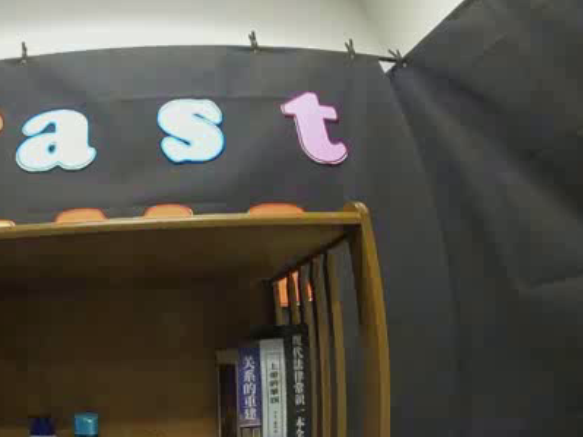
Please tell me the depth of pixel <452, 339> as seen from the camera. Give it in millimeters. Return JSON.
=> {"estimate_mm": 1452}
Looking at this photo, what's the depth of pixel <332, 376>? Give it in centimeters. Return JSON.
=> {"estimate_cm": 61.8}
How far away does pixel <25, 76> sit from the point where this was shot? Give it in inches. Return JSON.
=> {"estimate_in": 59.7}
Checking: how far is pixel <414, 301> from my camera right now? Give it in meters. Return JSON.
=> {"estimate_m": 1.470}
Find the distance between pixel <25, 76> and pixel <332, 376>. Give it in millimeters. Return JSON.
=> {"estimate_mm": 1593}
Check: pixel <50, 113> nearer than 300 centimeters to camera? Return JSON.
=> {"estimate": true}
